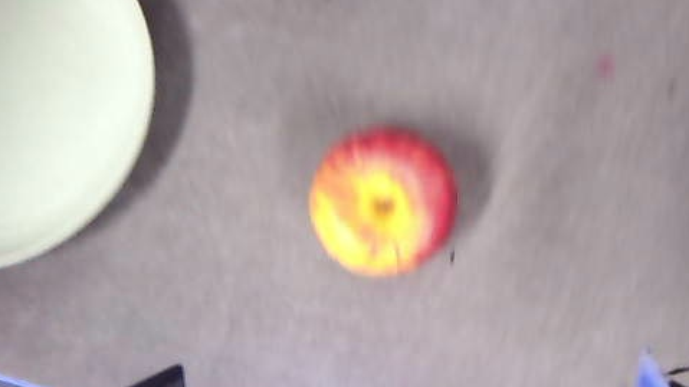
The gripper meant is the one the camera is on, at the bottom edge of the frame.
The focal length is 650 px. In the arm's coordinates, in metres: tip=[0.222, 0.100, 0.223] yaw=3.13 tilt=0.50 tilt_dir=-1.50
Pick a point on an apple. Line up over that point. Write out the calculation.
Apple: at (381, 203)
Where the gripper would land: (434, 359)
Gap right in the image ≈ -0.024 m
Gap up in the image ≈ 0.071 m
Image right, in the arm's axes = (cos(yaw), sin(yaw)) = (cos(3.13), sin(3.13)) = (-1.000, 0.012)
Image up, in the arm's axes = (-sin(yaw), cos(yaw)) = (-0.012, -1.000)
Move = gap right · image right + gap up · image up = -0.024 · (-1.000, 0.012) + 0.071 · (-0.012, -1.000) = (0.023, -0.071) m
Goal = tip + move = (0.222, 0.100) + (0.023, -0.071) = (0.245, 0.029) m
Length of the move = √(0.023² + (-0.071)²) = 0.075 m
Lined up to begin with (within 0.02 m)? 0.075 ≥ 0.02, so no
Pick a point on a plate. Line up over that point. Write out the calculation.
Plate: at (35, 89)
Where the gripper would land: (434, 359)
Gap right in the image ≈ -0.224 m
Gap up in the image ≈ 0.146 m
Image right, in the arm's axes = (cos(yaw), sin(yaw)) = (cos(3.13), sin(3.13)) = (-1.000, 0.012)
Image up, in the arm's axes = (-sin(yaw), cos(yaw)) = (-0.012, -1.000)
Move = gap right · image right + gap up · image up = -0.224 · (-1.000, 0.012) + 0.146 · (-0.012, -1.000) = (0.222, -0.149) m
Goal = tip + move = (0.222, 0.100) + (0.222, -0.149) = (0.444, -0.049) m
Length of the move = √(0.222² + (-0.149)²) = 0.267 m
Lined up to begin with (within 0.02 m)? 0.267 ≥ 0.02, so no
